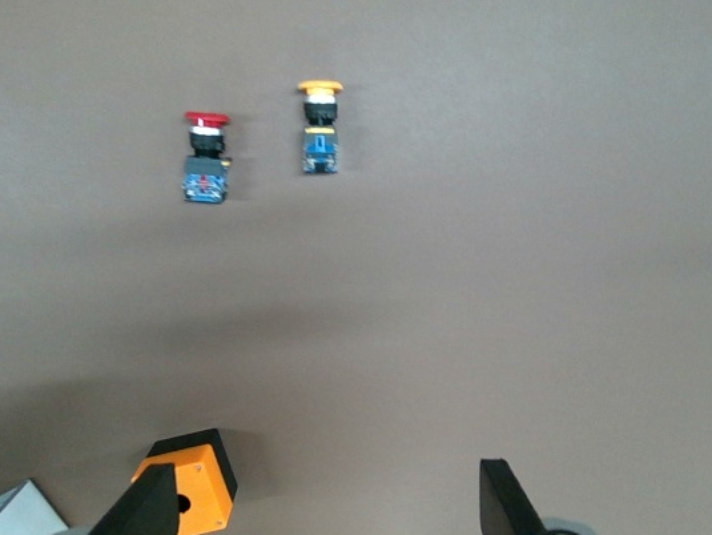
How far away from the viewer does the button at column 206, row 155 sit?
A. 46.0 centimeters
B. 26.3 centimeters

A. 46.0 centimeters

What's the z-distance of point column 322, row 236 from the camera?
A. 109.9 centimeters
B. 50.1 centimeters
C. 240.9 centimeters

B. 50.1 centimeters

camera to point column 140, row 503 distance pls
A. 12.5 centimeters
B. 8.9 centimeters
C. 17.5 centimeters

A. 12.5 centimeters

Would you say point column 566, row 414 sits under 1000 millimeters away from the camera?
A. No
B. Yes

B. Yes

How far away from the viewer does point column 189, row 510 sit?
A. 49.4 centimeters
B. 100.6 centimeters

A. 49.4 centimeters

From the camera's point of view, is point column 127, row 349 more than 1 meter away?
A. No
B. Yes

A. No

